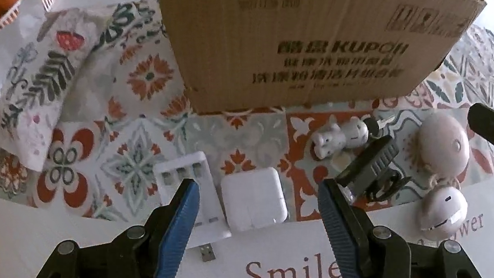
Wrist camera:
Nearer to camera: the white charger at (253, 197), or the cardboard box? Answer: the cardboard box
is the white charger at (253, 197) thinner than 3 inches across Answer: yes
